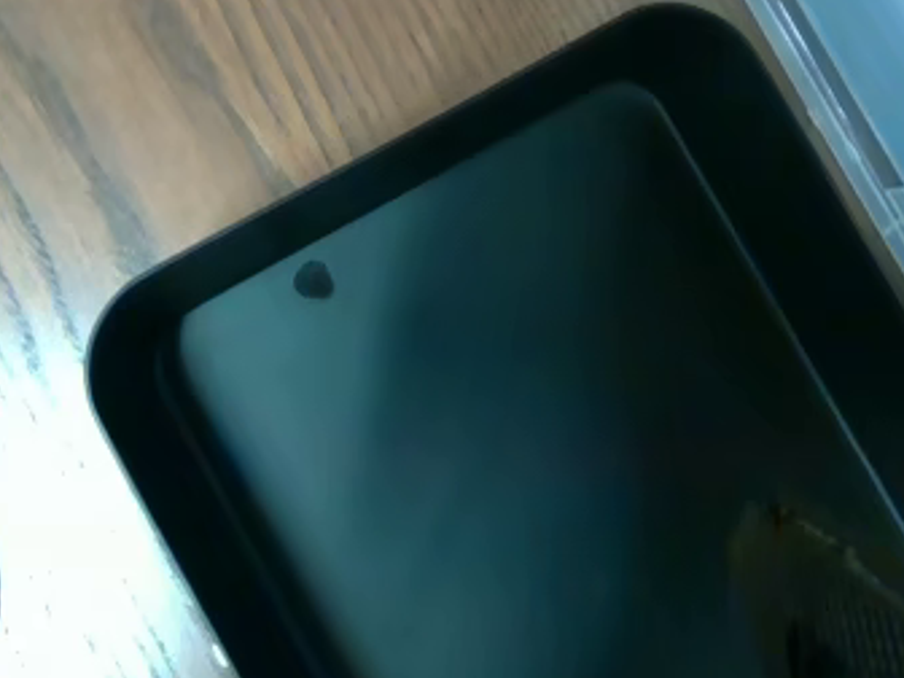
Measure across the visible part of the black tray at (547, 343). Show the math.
Actual size ~ 19.7 cm
Opposite edges: (241, 671), (902, 315)
Apparent size = sqrt((902 - 241)**2 + (671 - 315)**2) = 751 px
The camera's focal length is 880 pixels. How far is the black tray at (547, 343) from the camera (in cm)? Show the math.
Distance from the camera = focal length * actual size / apparent size = 880 * 19.7 / 751 = 23.1 cm
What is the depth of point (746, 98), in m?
0.234
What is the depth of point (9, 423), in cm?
24.7
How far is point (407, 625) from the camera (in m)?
0.246
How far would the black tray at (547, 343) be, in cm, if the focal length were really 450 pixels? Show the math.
Distance from the camera = focal length * actual size / apparent size = 450 * 19.7 / 751 = 11.8 cm
